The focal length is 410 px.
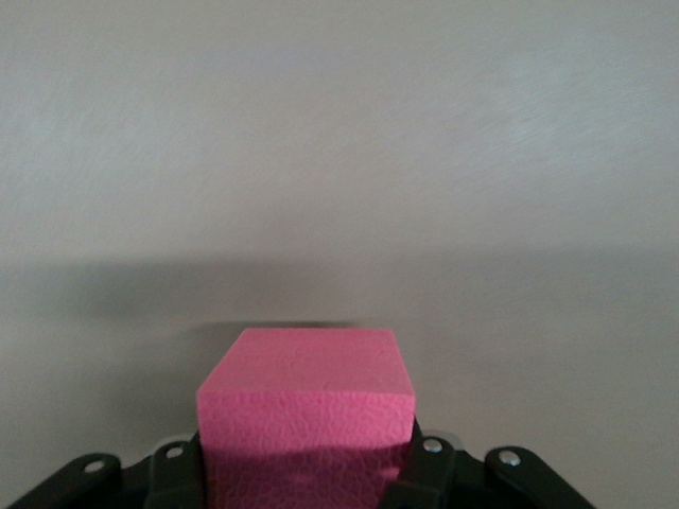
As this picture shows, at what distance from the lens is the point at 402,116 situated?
0.199 meters

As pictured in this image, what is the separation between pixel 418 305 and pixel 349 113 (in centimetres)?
10.2

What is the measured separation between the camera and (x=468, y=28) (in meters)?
0.194

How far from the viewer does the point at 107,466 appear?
0.104 m

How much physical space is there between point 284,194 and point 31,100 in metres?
0.131

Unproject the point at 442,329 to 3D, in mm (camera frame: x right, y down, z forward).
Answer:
(52, 38, 213)

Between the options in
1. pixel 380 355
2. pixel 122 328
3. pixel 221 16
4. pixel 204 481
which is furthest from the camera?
pixel 122 328

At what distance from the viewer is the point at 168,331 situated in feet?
0.700

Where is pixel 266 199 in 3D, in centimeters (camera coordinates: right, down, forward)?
(-3.7, -2.8, 20.4)

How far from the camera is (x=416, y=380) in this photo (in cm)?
21.7

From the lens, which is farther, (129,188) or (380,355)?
(129,188)

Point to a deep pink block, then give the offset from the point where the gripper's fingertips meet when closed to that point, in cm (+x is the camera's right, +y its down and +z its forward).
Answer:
(306, 407), offset (0.1, -1.9, -5.2)

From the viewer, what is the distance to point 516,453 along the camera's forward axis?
0.106 meters

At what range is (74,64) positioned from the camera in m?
0.196

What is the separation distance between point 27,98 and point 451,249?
0.221 metres

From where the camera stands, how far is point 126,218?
0.206 meters

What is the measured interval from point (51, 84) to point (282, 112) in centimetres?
11.3

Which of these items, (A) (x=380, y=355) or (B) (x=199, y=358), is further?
(B) (x=199, y=358)
